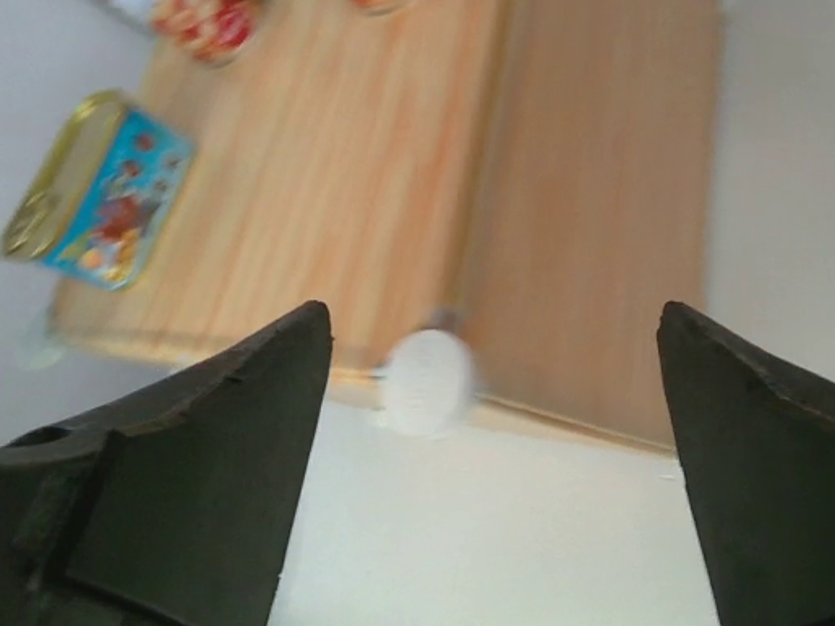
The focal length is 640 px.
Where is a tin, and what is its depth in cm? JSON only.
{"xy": [91, 216], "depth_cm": 31.7}
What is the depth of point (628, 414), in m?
0.35
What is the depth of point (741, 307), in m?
0.48
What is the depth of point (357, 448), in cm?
62.0
